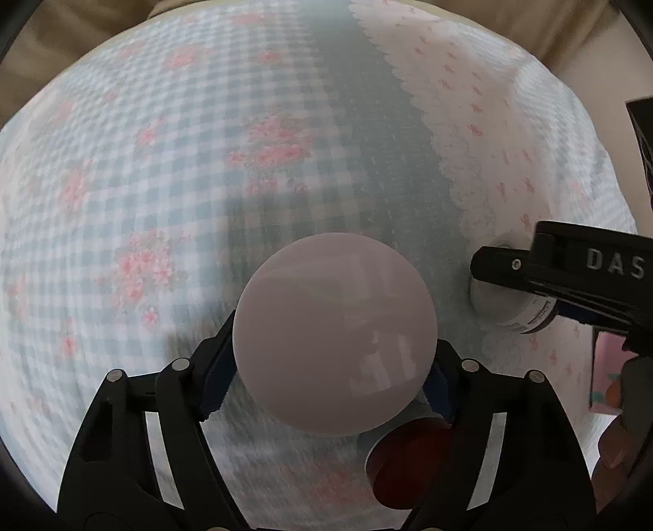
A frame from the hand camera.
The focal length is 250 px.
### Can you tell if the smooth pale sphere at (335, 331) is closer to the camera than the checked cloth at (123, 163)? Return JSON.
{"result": true}

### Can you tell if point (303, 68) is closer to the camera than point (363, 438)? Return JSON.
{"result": false}

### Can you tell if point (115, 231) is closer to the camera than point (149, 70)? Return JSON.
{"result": true}

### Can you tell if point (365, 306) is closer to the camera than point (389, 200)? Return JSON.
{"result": true}

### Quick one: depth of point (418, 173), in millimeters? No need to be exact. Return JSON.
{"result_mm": 136}

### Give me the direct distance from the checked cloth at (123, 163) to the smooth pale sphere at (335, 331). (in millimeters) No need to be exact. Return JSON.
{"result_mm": 165}

